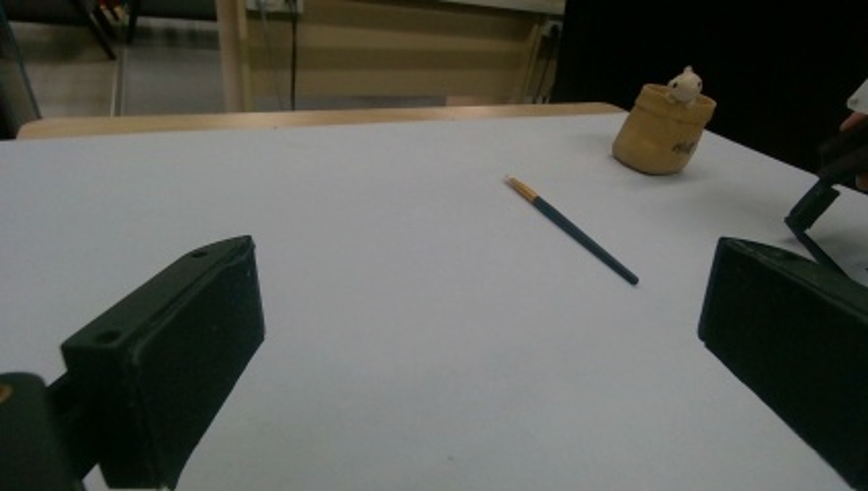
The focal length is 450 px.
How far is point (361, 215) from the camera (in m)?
0.310
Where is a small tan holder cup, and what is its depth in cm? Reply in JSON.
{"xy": [656, 144], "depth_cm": 44.4}
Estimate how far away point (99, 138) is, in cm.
34.2
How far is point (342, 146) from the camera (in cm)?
40.1
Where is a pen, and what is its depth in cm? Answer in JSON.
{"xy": [516, 185], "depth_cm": 37.7}
